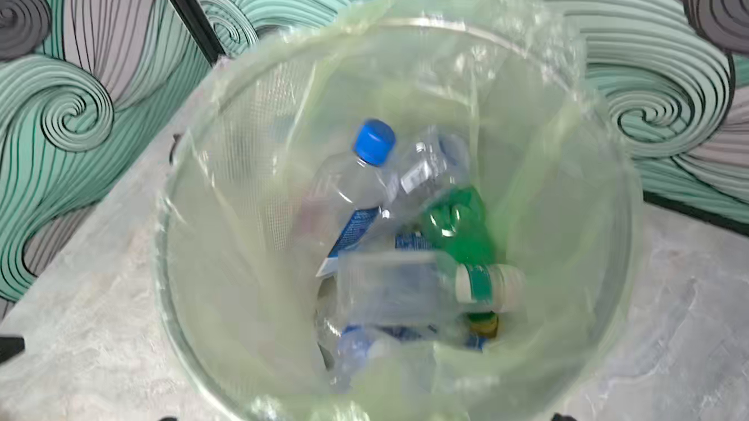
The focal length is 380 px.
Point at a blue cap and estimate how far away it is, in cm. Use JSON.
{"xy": [374, 142], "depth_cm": 32.5}
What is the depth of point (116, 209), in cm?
61.4
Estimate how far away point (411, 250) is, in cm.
35.5
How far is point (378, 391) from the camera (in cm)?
18.6
